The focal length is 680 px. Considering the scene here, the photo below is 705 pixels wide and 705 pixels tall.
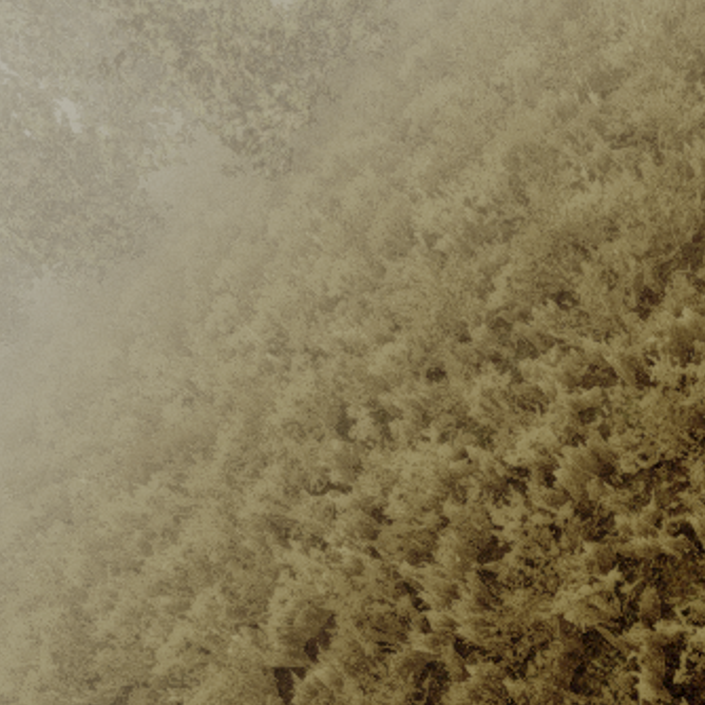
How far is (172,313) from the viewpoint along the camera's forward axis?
9966mm

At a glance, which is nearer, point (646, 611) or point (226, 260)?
point (646, 611)

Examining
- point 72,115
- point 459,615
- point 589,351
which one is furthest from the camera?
point 72,115

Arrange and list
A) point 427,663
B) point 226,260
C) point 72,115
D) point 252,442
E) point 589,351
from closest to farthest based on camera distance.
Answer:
point 427,663 → point 589,351 → point 252,442 → point 226,260 → point 72,115

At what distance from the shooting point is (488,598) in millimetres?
4172

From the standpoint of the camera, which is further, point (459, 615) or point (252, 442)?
point (252, 442)

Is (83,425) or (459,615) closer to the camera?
(459,615)

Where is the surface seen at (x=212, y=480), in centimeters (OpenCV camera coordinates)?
(-133, 126, 658)

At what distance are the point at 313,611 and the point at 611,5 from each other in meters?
6.23

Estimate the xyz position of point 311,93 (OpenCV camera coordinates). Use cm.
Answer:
(-51, -345, 968)

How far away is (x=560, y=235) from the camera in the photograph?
17.3ft

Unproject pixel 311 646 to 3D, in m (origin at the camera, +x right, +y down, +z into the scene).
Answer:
(-0.31, 2.32, 5.14)

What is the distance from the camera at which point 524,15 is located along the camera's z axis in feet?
26.4

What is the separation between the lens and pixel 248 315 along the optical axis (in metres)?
9.13

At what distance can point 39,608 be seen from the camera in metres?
7.75

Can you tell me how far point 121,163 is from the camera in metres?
13.3

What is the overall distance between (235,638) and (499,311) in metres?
3.46

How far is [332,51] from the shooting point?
36.8ft

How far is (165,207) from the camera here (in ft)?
44.7

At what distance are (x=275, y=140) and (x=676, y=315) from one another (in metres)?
7.65

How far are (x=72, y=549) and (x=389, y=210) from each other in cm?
552

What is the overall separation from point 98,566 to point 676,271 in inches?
270

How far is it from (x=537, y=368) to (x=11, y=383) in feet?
49.1
